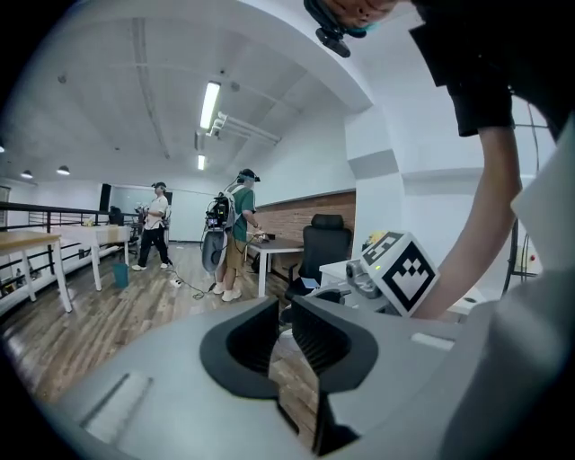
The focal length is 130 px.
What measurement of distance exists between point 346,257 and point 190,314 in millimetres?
1713

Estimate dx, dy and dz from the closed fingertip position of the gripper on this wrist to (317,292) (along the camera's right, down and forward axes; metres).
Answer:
(0.043, 0.051, 0.102)

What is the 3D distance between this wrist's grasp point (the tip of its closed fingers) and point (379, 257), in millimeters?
97

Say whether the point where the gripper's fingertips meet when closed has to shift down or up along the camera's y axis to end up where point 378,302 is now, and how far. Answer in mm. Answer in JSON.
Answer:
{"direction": "down", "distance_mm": 20}

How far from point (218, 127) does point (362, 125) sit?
244.2cm

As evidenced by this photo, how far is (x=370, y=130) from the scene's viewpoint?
89.6cm

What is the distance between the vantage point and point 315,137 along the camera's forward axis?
1.72m

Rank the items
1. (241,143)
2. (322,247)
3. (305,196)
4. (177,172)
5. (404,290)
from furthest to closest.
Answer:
(177,172) → (241,143) → (305,196) → (322,247) → (404,290)

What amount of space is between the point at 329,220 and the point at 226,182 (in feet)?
16.63

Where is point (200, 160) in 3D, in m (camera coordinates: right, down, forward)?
(-2.692, -2.172, 3.560)

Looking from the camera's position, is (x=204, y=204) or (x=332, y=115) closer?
(x=332, y=115)

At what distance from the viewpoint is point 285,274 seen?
240.3 centimetres

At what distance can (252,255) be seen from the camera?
355.2cm

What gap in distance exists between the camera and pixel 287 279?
2.30 meters

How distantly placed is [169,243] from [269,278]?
455.1 centimetres

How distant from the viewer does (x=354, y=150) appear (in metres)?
1.04

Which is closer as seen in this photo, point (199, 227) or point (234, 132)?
point (234, 132)

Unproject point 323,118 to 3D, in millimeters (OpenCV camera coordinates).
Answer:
(528, -1606, 1593)

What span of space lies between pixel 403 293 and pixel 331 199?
66.05 inches

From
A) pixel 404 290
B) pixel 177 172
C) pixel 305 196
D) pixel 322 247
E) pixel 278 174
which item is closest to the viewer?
pixel 404 290

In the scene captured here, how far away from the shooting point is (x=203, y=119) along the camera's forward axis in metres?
1.89

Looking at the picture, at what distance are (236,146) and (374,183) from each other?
12.288 feet

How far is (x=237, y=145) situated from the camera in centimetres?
329.0

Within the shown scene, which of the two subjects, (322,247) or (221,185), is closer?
(322,247)

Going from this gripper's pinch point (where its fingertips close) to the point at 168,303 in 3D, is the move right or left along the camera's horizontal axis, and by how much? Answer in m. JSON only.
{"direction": "left", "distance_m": 1.368}

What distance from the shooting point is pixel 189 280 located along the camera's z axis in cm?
181.1

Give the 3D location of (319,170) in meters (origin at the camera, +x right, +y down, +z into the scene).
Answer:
(0.418, -0.773, 1.654)
